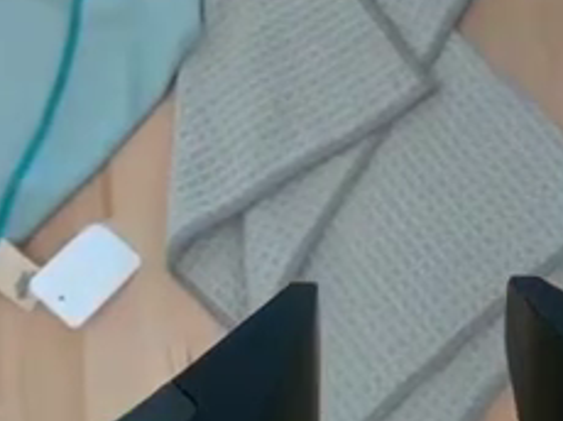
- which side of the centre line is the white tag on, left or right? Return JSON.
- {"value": "left"}
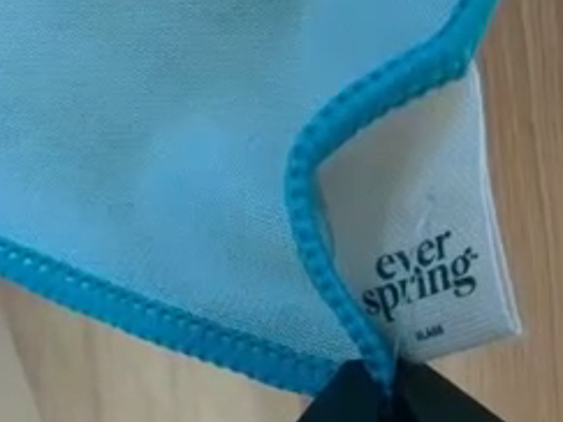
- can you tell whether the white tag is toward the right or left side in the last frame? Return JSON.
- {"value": "right"}
